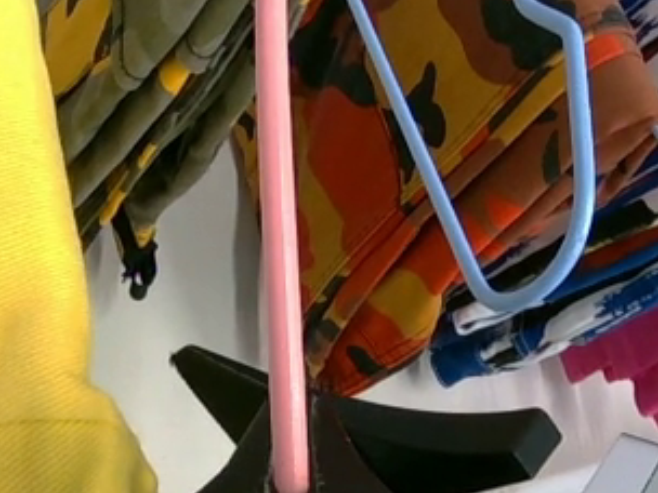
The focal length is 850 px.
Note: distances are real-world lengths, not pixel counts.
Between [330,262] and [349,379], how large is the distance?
6.8cm

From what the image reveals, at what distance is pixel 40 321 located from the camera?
0.181m

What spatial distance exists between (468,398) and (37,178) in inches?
19.81

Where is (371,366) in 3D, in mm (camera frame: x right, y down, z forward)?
(23, 68, 471)

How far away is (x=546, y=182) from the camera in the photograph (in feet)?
1.238

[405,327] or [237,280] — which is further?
[237,280]

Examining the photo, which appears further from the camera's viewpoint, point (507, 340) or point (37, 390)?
point (507, 340)

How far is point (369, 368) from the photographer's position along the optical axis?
0.473 metres

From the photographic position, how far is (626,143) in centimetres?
36.2

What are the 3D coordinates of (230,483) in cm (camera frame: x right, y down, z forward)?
(-1.2, 2.9, 10.2)

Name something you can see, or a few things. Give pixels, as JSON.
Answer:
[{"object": "pink hanger", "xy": [282, 225]}]

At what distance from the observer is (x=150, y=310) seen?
1.724ft

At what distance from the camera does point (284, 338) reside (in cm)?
11.8

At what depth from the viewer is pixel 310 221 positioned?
0.512m

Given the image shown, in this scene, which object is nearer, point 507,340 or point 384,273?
point 384,273

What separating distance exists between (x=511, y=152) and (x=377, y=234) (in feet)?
0.293

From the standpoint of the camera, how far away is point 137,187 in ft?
1.401

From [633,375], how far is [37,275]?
1.753 ft
